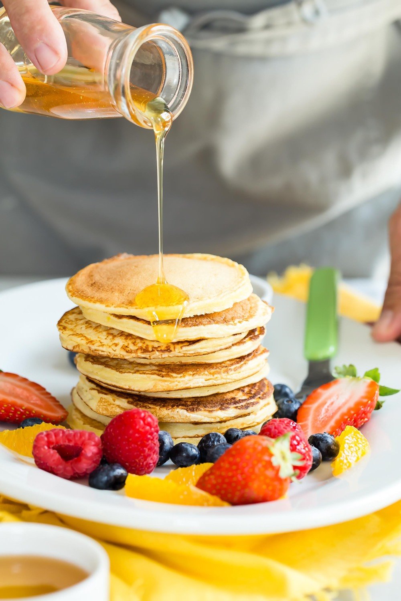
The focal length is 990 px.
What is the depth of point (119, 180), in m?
0.719
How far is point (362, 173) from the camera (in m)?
0.728
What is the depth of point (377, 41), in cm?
70.1
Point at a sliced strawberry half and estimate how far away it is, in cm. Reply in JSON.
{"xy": [338, 406], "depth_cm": 47.4}
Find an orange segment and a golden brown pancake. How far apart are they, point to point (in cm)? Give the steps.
Orange segment: pixel (168, 492), depth ≈ 40.2 cm
Golden brown pancake: pixel (145, 348), depth ≈ 45.8 cm
Offset in the image plane ≈ 5.7 cm
Depth offset = 45.8 − 40.2 = 5.6 cm
Straight-line distance = √(offset in the image plane² + depth offset²) = √(5.7² + 5.6²) = 8.0 cm
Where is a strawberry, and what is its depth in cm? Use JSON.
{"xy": [252, 471], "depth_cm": 39.6}
